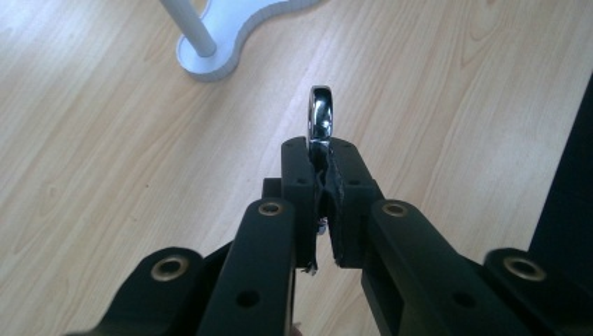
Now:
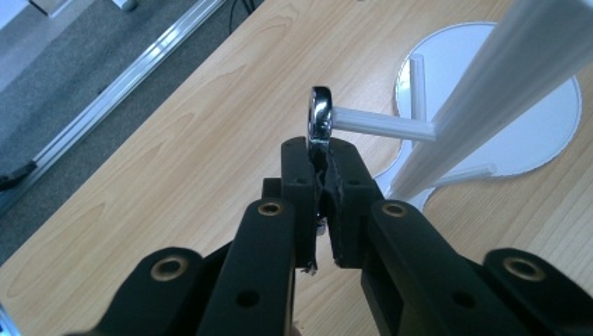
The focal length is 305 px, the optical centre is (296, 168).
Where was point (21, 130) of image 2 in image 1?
out of view
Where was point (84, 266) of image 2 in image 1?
out of view
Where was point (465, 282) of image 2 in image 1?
on the gripper
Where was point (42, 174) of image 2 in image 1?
out of view
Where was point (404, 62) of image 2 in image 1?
out of view
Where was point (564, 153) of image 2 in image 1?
out of view
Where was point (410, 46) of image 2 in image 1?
out of view
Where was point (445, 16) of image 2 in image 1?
out of view
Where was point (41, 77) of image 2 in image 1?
out of view
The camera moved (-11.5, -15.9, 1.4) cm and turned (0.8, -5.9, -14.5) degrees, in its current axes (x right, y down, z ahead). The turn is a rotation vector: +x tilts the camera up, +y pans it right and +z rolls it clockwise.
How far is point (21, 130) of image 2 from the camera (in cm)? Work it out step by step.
Same point in image 1: out of view, so can't triangulate
Depth by eye ≈ 115.0 cm
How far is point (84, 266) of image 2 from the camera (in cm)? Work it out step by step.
Same point in image 1: out of view, so can't triangulate
Depth by eye ≈ 32.4 cm
